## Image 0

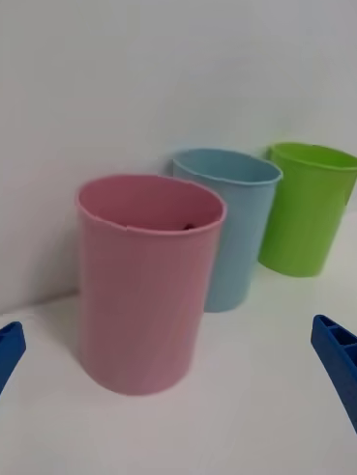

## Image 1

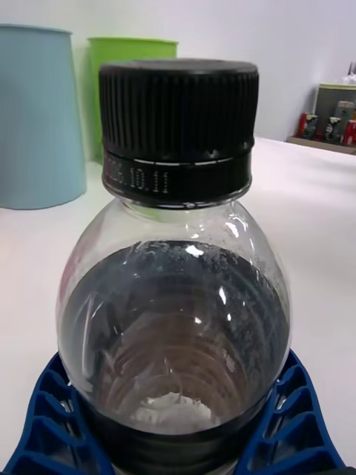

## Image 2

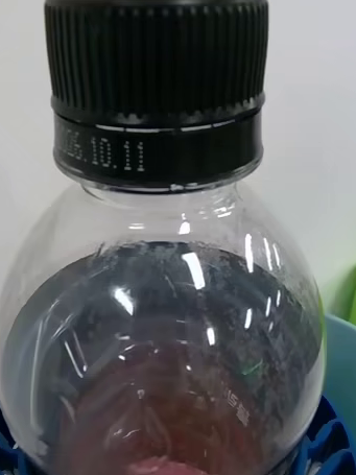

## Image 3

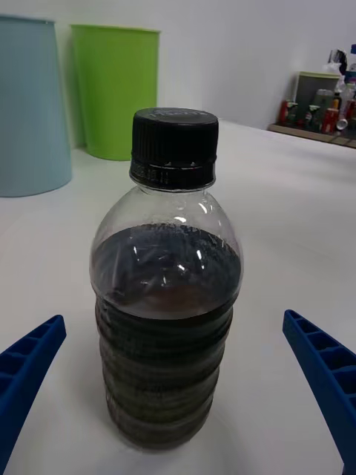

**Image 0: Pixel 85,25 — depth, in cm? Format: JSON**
{"estimate_cm": 44.2}

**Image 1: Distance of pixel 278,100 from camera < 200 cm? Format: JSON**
{"estimate": true}

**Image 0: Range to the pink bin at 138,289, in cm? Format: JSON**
{"estimate_cm": 38.2}

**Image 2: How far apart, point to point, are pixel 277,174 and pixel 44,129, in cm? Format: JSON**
{"estimate_cm": 19.4}

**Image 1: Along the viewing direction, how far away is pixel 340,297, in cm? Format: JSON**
{"estimate_cm": 28.0}

